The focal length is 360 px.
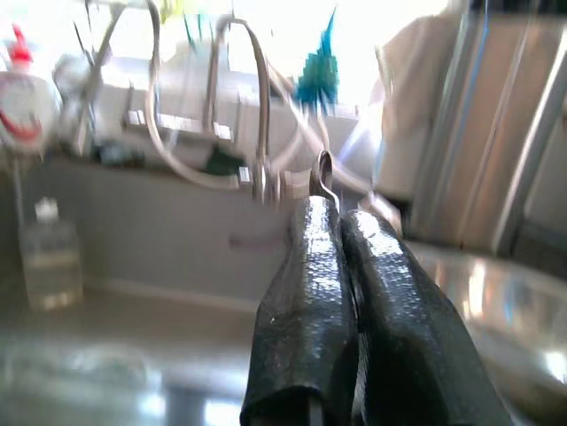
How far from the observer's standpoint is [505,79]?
1.115 feet

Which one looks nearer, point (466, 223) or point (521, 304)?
point (521, 304)

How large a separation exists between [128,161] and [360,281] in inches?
23.23

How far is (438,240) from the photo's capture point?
1.273ft

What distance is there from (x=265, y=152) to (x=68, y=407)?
1.237 feet

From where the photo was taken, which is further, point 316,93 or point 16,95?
point 16,95

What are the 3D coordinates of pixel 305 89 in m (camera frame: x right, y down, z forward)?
(0.026, -0.145, 0.445)

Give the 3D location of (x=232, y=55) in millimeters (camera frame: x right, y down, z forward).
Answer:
(-83, -240, 571)

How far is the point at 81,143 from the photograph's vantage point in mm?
581

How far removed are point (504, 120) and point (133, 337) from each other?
0.549 m

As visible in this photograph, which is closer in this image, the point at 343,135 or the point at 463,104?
the point at 463,104

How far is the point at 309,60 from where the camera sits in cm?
44.3

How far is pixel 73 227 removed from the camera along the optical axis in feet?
1.859

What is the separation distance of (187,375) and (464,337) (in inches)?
19.31

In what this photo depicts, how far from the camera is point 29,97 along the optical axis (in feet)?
1.845

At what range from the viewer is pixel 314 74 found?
44.0cm

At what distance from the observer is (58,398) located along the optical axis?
420 mm

